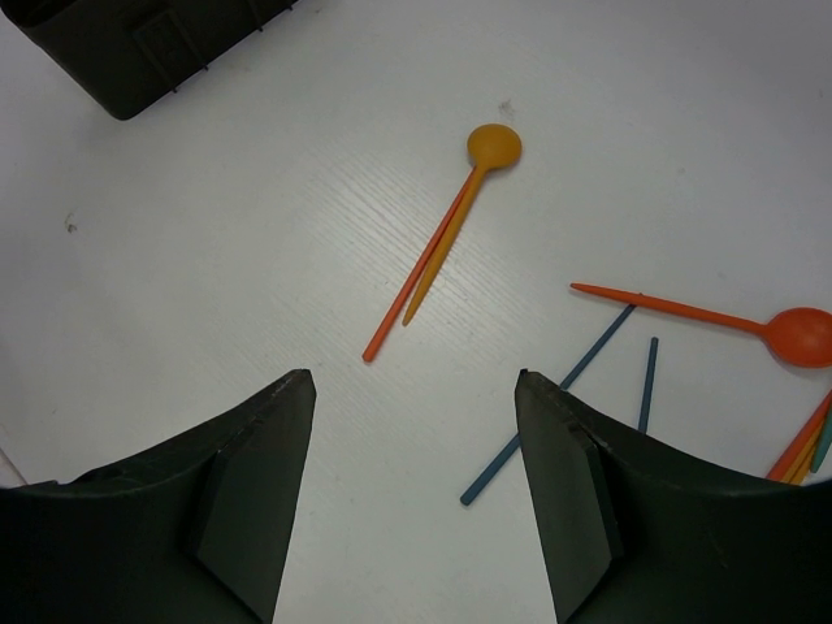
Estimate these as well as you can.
Query: If someone looked at this image through the back of the sheet, on which side of the orange stick at 371,351 would they see the orange spoon at 798,334, left or right?
Result: Left
Query: Which side edge of the image does the orange spoon at 798,334 fail to be nearer to than the orange stick at 371,351, left or right?
Result: Left
